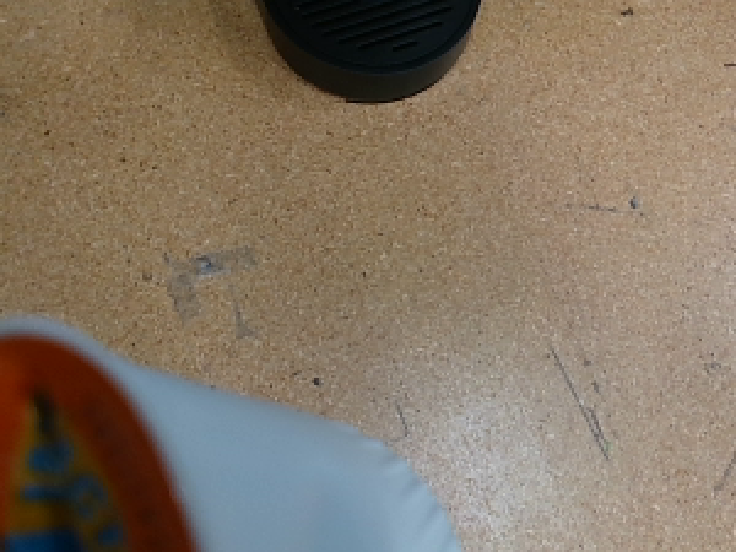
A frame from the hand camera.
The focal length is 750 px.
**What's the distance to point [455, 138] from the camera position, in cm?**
around 40.7 centimeters

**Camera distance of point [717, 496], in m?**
around 0.363 meters

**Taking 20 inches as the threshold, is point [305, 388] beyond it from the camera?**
no

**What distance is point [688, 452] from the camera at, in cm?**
around 36.8 centimeters

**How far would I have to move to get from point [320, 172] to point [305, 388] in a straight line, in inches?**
around 4.5 inches

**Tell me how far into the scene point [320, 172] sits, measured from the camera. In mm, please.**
around 395 millimeters

